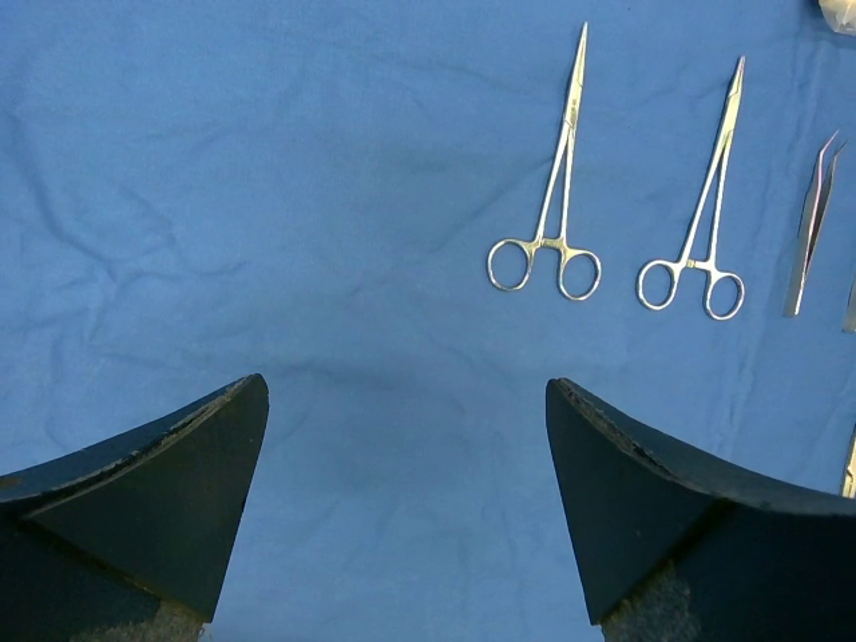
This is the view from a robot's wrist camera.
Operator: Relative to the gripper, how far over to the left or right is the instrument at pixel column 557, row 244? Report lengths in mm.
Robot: 81 right
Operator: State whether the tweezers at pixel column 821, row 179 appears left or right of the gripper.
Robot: right
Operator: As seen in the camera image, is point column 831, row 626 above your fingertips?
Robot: no
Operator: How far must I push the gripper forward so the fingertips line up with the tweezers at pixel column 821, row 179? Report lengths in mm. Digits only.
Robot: 211
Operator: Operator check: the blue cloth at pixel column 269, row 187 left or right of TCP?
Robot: left
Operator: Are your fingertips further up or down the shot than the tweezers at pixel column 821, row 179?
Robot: down
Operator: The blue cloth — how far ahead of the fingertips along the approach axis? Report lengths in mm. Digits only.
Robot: 154
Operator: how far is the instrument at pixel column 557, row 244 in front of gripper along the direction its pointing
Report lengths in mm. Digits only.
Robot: 156
